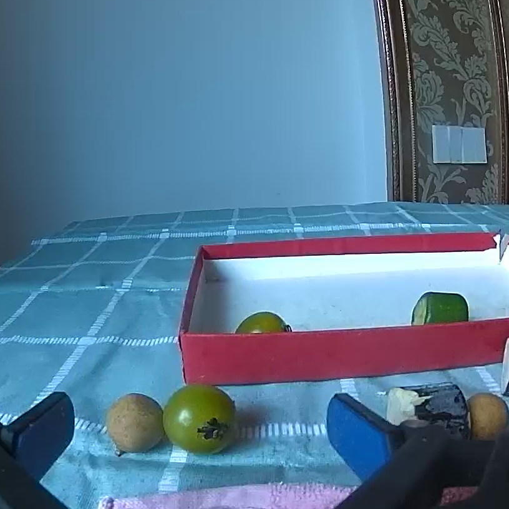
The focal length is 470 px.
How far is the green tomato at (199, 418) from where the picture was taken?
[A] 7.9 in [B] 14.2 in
A
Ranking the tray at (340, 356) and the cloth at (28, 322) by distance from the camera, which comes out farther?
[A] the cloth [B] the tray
A
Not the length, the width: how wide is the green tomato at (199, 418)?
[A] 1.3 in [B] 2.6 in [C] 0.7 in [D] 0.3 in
A
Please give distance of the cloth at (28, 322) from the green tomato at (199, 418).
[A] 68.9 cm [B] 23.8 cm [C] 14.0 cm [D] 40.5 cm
B
